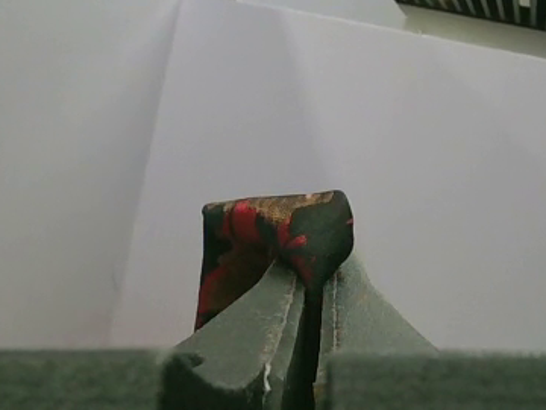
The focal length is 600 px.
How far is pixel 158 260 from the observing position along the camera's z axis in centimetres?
111.8

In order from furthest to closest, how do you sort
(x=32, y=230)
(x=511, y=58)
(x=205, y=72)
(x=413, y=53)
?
1. (x=205, y=72)
2. (x=32, y=230)
3. (x=413, y=53)
4. (x=511, y=58)

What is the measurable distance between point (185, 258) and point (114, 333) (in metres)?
0.217

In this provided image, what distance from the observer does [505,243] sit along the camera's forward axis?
0.837m

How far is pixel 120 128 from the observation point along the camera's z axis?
40.63 inches

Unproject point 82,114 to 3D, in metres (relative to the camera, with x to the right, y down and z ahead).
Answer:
(-0.289, -0.140, 0.946)

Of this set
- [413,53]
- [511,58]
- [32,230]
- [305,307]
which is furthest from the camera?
[32,230]

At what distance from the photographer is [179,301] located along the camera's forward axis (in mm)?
1102

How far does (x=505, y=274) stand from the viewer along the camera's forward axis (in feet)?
2.761

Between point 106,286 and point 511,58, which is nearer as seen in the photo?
point 511,58

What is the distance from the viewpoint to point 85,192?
1.004 meters

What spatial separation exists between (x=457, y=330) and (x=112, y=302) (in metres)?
0.632

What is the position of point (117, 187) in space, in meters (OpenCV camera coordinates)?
(-0.265, -0.032, 1.070)

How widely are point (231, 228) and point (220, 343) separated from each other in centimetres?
5.2

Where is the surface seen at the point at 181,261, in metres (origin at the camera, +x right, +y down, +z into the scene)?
(-0.160, 0.100, 1.098)

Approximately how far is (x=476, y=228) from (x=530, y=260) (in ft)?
0.288

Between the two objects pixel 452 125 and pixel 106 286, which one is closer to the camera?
pixel 452 125

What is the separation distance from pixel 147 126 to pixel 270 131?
24.0 centimetres

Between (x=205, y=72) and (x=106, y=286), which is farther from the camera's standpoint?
(x=106, y=286)

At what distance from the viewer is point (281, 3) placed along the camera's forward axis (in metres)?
1.309

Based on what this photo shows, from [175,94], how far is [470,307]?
0.623 m

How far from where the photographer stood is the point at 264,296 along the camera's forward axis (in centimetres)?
10.3

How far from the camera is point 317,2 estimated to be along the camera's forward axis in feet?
4.746
